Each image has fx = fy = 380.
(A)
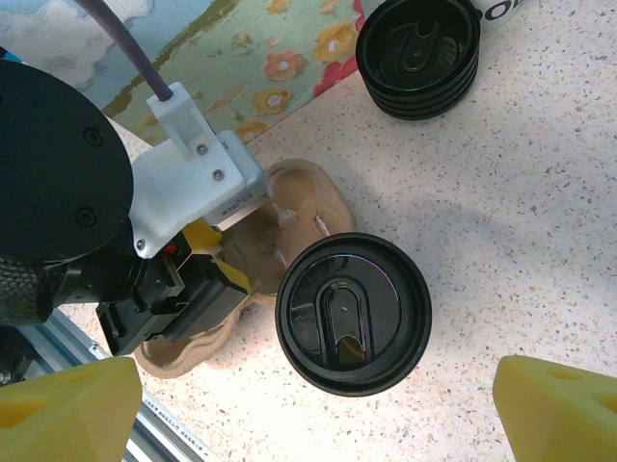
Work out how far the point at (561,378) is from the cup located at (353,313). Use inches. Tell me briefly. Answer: Best guess: 5.0 inches.
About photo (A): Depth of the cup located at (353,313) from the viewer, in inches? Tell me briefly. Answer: That's 7.8 inches.
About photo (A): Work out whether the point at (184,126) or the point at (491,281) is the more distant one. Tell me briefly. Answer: The point at (491,281), by depth.
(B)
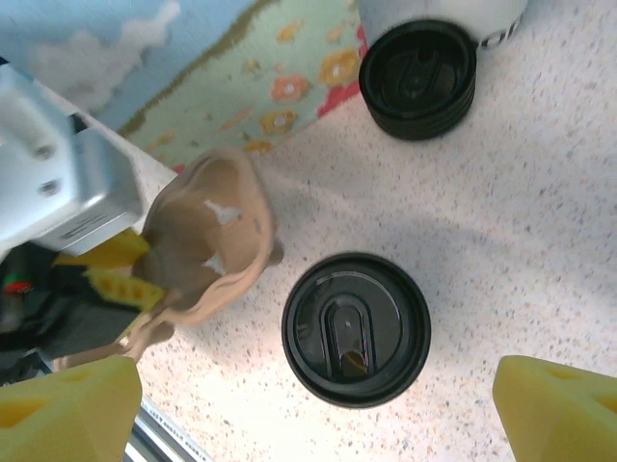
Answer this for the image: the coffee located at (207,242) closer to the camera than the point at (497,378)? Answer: no
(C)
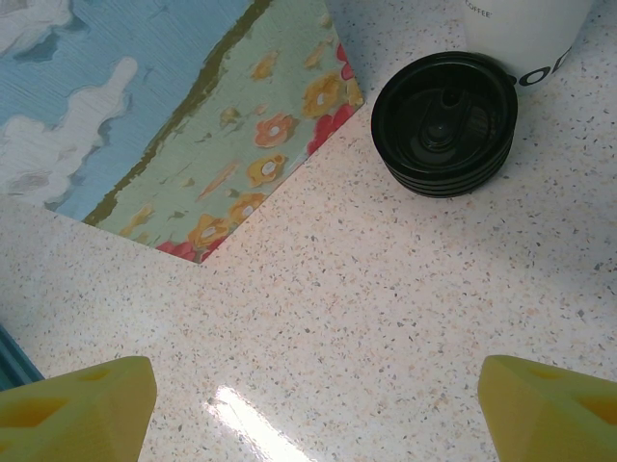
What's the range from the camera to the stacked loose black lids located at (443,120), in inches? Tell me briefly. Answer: Its depth is about 10.0 inches.
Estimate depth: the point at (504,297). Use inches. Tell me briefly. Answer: Maybe 9.8 inches.
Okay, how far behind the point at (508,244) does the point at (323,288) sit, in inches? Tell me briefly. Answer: 1.6 inches farther.
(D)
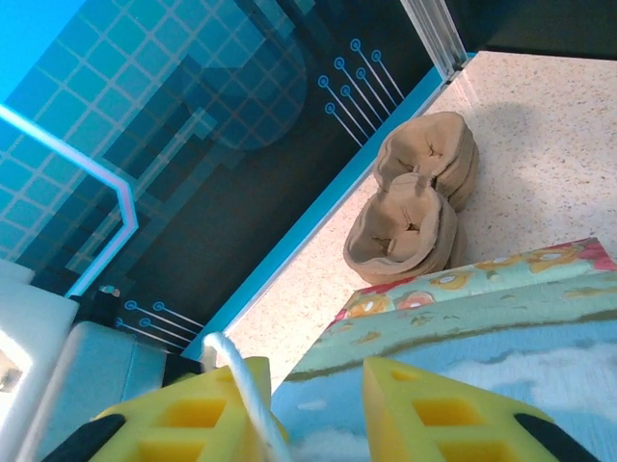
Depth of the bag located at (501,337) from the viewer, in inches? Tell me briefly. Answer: Close to 8.0 inches.
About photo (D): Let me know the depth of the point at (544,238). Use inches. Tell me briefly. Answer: Approximately 15.0 inches.
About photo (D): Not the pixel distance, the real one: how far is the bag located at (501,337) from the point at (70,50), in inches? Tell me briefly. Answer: Looks like 20.2 inches.
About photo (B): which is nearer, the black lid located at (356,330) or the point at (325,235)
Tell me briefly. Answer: The black lid located at (356,330) is in front.
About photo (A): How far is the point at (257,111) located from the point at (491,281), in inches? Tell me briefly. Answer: It's about 9.6 inches.
